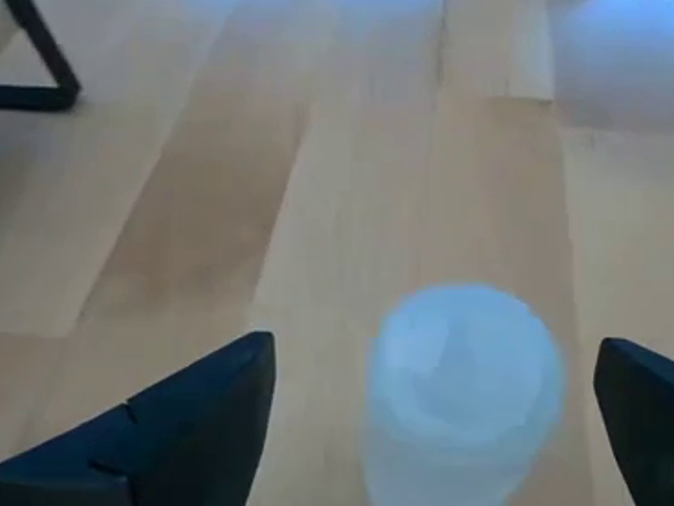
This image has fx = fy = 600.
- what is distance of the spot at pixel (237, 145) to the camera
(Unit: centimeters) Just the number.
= 21.6
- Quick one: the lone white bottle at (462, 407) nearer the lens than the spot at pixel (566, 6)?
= Yes
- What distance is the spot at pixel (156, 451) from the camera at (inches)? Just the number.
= 2.6
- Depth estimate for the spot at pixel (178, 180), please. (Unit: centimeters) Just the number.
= 20.6
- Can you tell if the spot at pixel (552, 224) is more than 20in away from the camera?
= No
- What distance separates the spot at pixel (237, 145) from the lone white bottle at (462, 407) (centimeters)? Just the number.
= 14.8
